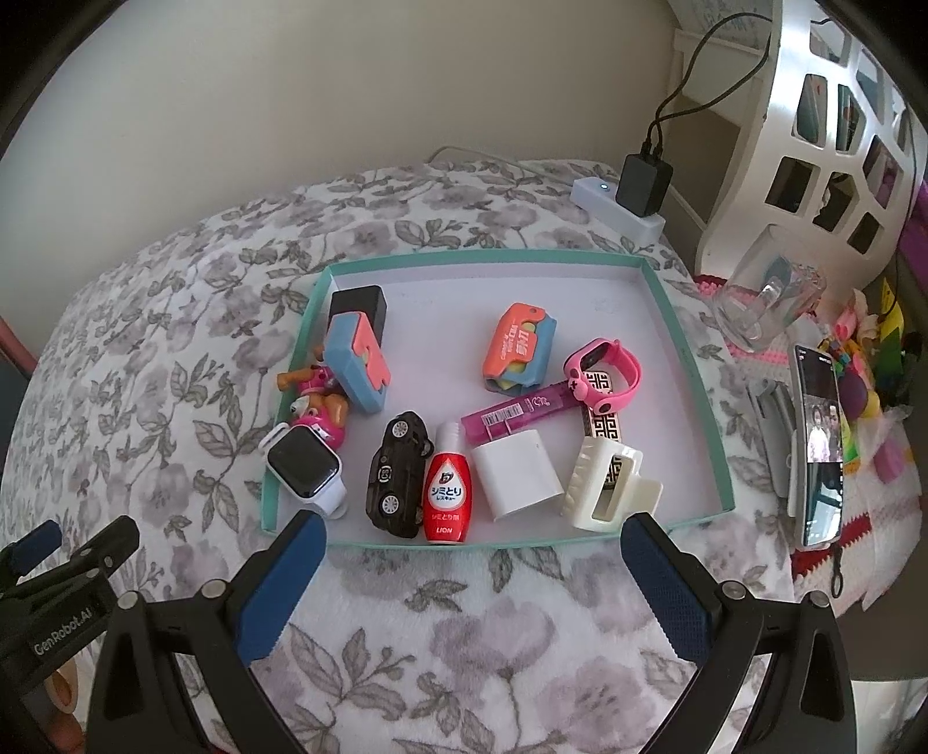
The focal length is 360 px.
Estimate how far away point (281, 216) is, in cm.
40.1
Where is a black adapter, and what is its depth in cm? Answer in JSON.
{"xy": [645, 174], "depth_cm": 27.5}
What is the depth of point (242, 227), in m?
0.405
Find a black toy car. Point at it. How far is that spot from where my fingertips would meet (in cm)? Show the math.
Where the fingertips would meet: pixel (473, 506), depth: about 12.9 cm
Black toy car: pixel (398, 467), depth: about 19.6 cm
Ahead = object depth - fingertip depth = 19.6 - 12.9 = 6.7 cm
Right of the fingertips: about -4.2 cm
Down from the fingertips: about -0.4 cm
Straight-line distance = sqrt(ahead^2 + right^2 + down^2) = sqrt(6.7^2 + (-4.2)^2 + (-0.4)^2) = 7.9 cm
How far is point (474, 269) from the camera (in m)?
0.299
